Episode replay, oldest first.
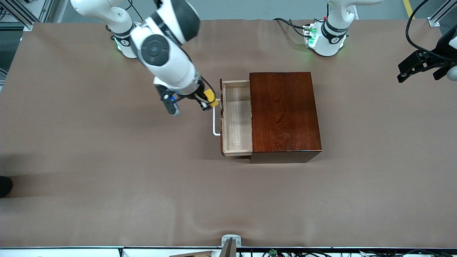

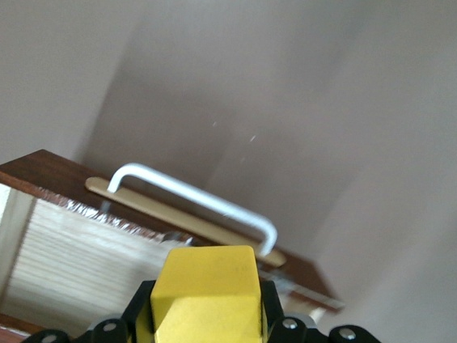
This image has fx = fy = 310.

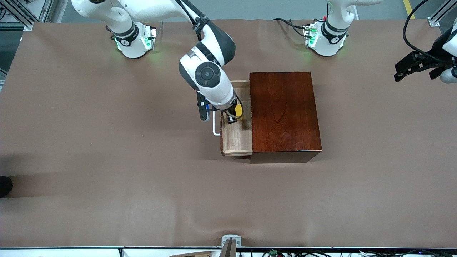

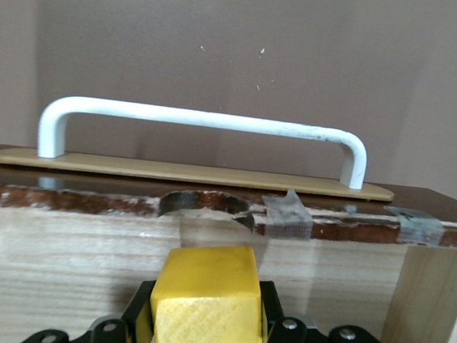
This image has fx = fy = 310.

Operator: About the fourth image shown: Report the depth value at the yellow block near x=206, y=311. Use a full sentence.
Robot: Along the camera's viewing axis, the yellow block near x=206, y=311 is 13.4 centimeters out.
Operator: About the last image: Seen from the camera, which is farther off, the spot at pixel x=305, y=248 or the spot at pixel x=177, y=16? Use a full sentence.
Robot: As for the spot at pixel x=305, y=248 and the spot at pixel x=177, y=16, the farther away is the spot at pixel x=177, y=16.
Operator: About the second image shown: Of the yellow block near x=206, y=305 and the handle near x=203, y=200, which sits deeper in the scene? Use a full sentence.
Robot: Comparing how far the yellow block near x=206, y=305 and the handle near x=203, y=200 are from the camera, the farther is the handle.
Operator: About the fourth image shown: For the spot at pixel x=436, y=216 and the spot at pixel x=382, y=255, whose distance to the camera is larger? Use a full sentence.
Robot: When the spot at pixel x=436, y=216 and the spot at pixel x=382, y=255 are compared by camera distance, the farther is the spot at pixel x=382, y=255.
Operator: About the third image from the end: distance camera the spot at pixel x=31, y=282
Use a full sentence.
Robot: The spot at pixel x=31, y=282 sits 33.6 centimeters from the camera.
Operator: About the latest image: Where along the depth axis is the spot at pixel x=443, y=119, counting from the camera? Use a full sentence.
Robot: The distance from the camera to the spot at pixel x=443, y=119 is 32.0 centimeters.
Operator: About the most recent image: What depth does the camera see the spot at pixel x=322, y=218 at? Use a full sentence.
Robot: The spot at pixel x=322, y=218 appears at a camera distance of 12.9 centimeters.
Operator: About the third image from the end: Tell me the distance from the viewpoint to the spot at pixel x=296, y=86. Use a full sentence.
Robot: The camera sees the spot at pixel x=296, y=86 at a depth of 40.4 centimeters.
